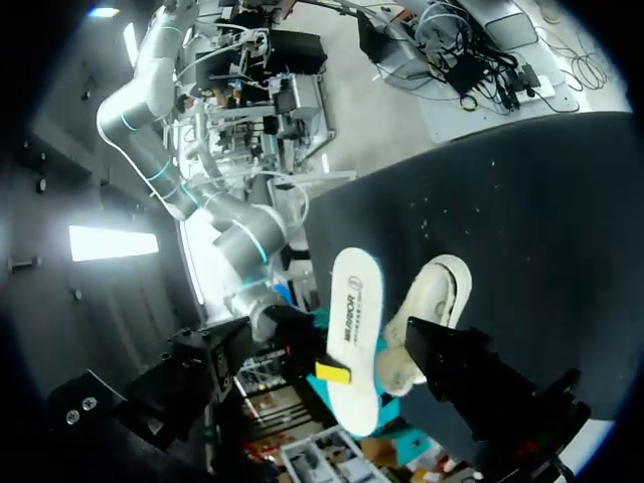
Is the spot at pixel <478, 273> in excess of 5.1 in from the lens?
yes
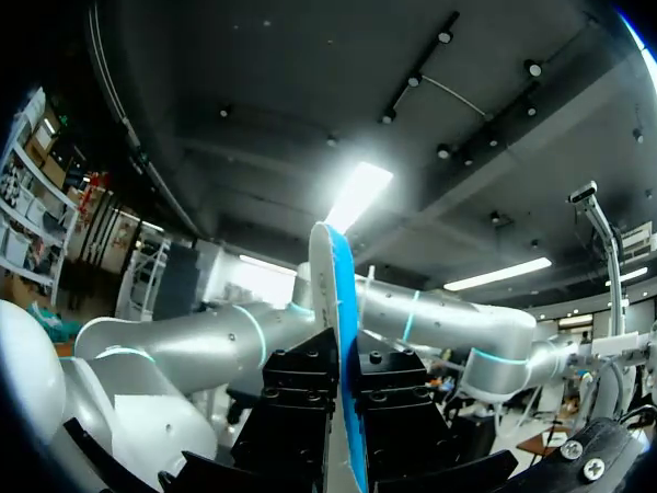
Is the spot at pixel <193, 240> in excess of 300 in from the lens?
no
